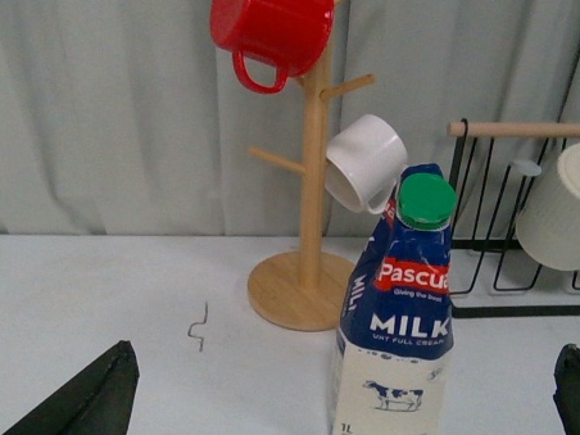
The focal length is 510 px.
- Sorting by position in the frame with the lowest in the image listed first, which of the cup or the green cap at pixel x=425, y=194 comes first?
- the green cap
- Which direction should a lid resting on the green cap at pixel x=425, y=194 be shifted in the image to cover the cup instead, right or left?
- left
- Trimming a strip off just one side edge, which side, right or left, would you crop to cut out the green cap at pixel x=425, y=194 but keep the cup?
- right
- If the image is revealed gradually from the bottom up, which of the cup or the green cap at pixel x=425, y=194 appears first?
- the green cap
